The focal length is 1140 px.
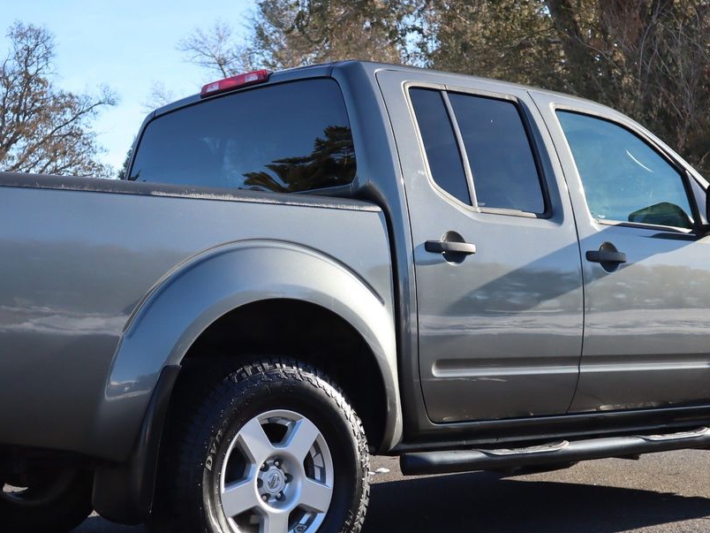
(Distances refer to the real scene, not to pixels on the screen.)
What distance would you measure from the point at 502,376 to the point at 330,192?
41.1 inches

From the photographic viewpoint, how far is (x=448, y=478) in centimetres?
719

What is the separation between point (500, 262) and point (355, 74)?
97 centimetres

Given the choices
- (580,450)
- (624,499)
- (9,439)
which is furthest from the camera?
(624,499)

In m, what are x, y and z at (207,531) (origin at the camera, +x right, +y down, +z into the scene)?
(-0.49, 0.87, 3.68)

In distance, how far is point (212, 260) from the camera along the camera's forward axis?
12.6ft

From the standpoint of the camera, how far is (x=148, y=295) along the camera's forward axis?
3.69 metres

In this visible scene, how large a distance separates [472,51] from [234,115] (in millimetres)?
16609

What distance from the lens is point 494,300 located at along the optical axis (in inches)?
186

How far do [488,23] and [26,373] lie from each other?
19.5 meters

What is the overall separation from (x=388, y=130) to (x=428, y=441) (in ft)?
4.14

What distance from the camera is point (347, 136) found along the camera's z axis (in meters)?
4.65

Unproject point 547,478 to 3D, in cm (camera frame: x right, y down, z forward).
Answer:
(119, 131, 708)

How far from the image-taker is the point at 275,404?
394 centimetres

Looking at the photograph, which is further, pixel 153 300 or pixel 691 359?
pixel 691 359

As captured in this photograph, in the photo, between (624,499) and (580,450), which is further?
(624,499)

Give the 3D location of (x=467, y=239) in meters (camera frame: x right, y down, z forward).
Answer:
(0.45, -0.11, 4.67)

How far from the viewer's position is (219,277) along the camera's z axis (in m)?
3.84

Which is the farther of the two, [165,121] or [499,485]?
[499,485]

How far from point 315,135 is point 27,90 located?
126 ft

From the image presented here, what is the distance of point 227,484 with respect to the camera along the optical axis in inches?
154

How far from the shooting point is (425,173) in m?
4.63

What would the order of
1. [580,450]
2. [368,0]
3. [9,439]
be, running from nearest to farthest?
[9,439]
[580,450]
[368,0]
